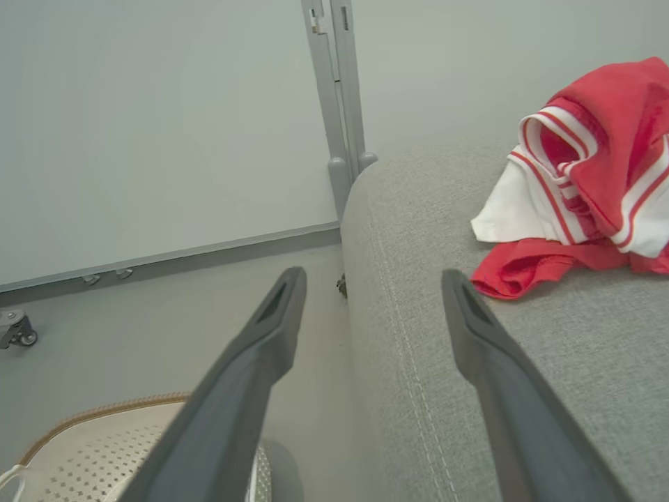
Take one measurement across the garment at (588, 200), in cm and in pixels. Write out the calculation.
True span ≈ 12.6 cm
Edges: (571, 84), (598, 269)
Apparent span = √((598 - 571)² + (269 - 84)²) = 187 px
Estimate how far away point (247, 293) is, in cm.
77.1
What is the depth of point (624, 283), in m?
0.220
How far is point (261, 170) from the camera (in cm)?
71.7
